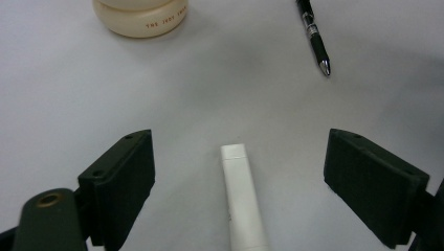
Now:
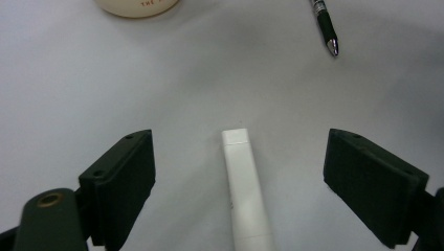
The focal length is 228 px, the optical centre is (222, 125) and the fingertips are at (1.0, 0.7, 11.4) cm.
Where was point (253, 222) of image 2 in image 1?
[250, 232]
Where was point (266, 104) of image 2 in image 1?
[263, 120]
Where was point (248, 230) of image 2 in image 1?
[246, 240]
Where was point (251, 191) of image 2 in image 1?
[249, 204]
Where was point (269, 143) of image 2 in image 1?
[266, 158]
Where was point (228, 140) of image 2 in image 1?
[227, 155]
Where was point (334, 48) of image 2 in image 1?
[326, 68]
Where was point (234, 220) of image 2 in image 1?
[231, 231]
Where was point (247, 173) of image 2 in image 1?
[245, 185]
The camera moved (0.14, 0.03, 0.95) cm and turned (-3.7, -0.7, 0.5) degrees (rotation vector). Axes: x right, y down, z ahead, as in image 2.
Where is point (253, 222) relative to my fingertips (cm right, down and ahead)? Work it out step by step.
Match in image 1: (250, 232)
Lens distortion: small
Corrected for the turn = (250, 232) rotated by (3.7, 0.7, -0.5) degrees = (253, 214)
Parallax in y = 214 − 222 = -8 px, too small to triangulate
Depth ≈ 13.3 cm
Right of the camera = (x − centre x) × depth ÷ focal length = (253 − 222) × 13.3 ÷ 228 = 1.8 cm
Down from the camera = (y − centre y) × depth ÷ focal length = (222 − 125) × 13.3 ÷ 228 = 5.7 cm
Offset = (right, down, depth) − fingertips = (1.8, 5.7, 13.3) − (1.0, 0.7, 11.4) = (0.8, 5.0, 1.9) cm
Between the fingers? no
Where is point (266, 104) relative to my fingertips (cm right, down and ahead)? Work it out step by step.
Match in image 1: (263, 120)
Lens distortion: small
Corrected for the turn = (263, 120) rotated by (3.7, 0.7, -0.5) degrees = (266, 105)
Parallax in y = 105 − 104 = 1 px, too small to triangulate
Depth ≈ 19.7 cm
Right of the camera = (x − centre x) × depth ÷ focal length = (266 − 222) × 19.7 ÷ 228 = 3.8 cm
Down from the camera = (y − centre y) × depth ÷ focal length = (104 − 125) × 19.7 ÷ 228 = -1.8 cm
Offset = (right, down, depth) − fingertips = (3.8, -1.8, 19.7) − (1.0, 0.7, 11.4) = (2.8, -2.5, 8.3) cm
Between the fingers? no
